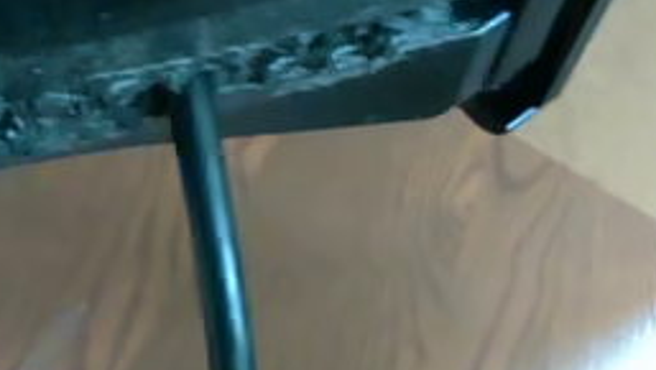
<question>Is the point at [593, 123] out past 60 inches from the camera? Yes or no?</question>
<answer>no</answer>
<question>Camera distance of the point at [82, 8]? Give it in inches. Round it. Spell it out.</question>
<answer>three inches</answer>
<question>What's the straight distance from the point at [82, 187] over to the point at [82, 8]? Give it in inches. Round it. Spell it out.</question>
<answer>twenty-one inches</answer>
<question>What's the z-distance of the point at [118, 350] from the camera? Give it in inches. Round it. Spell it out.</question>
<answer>twenty inches</answer>
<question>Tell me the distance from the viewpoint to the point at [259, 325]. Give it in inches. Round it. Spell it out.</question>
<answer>twenty-two inches</answer>
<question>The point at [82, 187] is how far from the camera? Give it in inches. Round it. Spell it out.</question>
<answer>twenty-three inches</answer>
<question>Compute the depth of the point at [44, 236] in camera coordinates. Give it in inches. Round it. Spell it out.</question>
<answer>twenty-one inches</answer>
